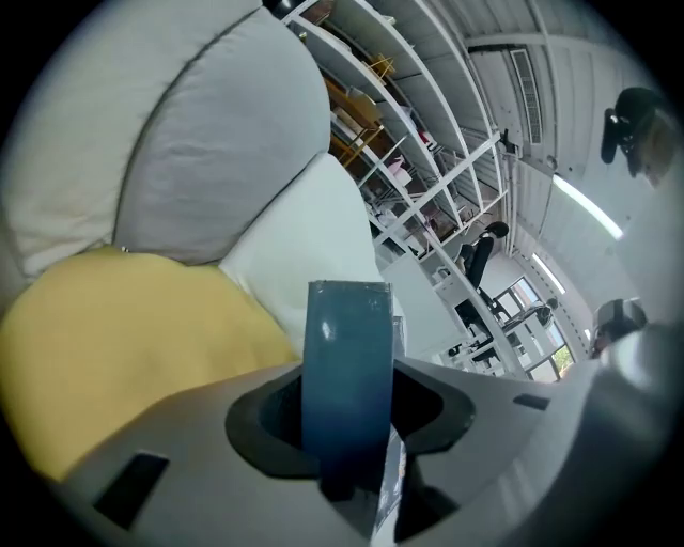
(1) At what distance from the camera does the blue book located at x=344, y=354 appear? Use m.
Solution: It's roughly 0.070 metres from the lens.
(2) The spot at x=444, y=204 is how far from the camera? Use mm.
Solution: Close to 1942 millimetres.
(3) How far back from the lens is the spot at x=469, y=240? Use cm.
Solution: Estimated at 241.8 centimetres.
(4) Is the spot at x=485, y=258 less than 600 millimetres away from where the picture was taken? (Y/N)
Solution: N
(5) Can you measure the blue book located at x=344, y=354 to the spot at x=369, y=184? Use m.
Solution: Somewhere around 2.241 metres.
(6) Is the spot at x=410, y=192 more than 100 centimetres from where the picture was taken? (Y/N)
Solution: Y
